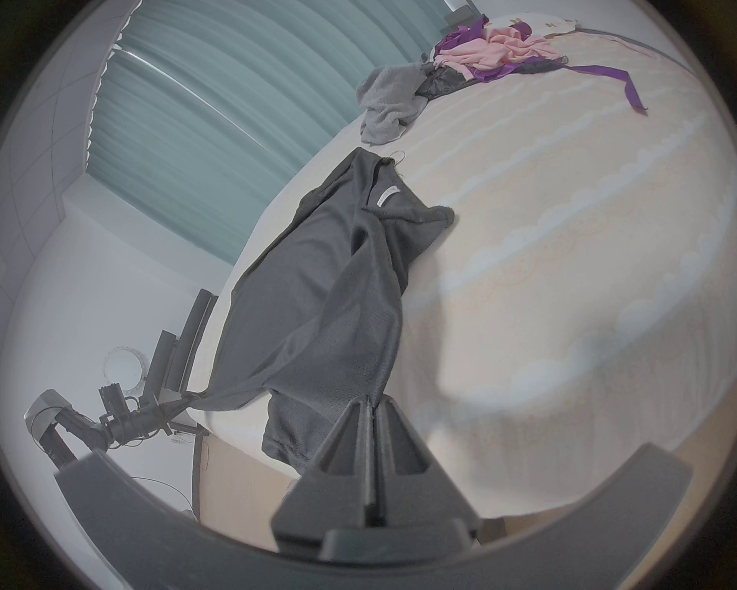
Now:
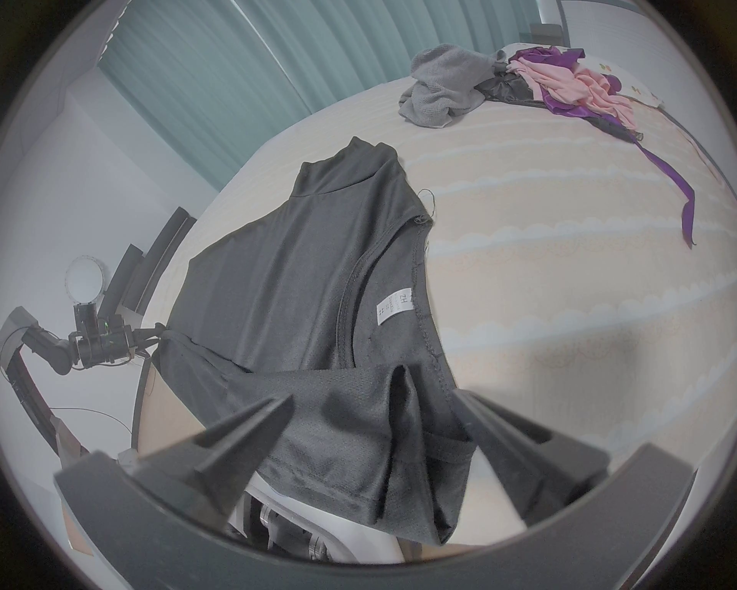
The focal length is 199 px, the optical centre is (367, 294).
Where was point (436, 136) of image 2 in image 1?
[397, 145]
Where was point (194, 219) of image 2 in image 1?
[217, 296]
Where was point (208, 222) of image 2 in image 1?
[230, 290]
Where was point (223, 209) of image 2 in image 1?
[241, 275]
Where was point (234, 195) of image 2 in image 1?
[248, 260]
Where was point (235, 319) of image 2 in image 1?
[267, 349]
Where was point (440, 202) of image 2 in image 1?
[412, 188]
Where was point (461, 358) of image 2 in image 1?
[467, 289]
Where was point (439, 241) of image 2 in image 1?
hidden
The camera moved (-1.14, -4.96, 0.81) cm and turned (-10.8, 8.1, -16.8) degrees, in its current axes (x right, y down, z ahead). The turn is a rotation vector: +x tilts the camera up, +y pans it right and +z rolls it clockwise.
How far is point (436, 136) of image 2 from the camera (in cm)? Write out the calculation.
Match in image 1: (397, 145)
Lens distortion: too large to triangulate
Depth by eye ≈ 24.3 cm
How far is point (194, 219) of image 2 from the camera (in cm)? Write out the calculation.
Match in image 1: (217, 296)
Lens distortion: too large to triangulate
Depth by eye ≈ 170.2 cm
